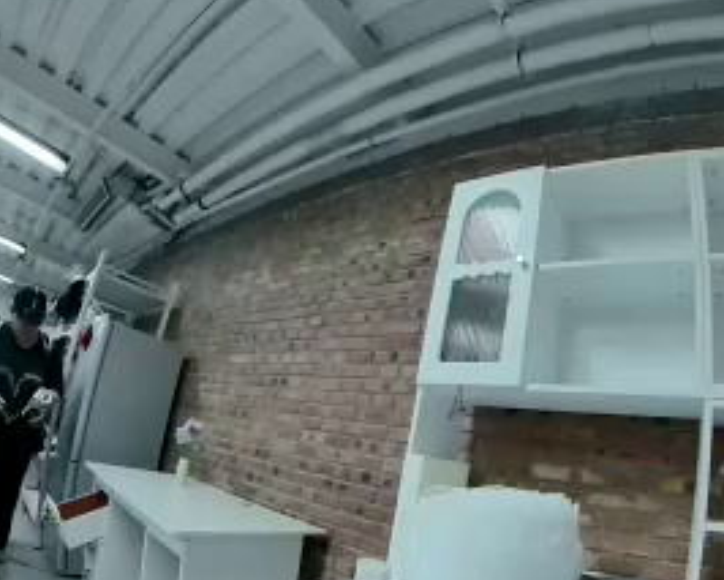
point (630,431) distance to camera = 89 cm
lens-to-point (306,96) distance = 241 cm
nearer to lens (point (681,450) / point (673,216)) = point (681,450)
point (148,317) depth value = 311 cm
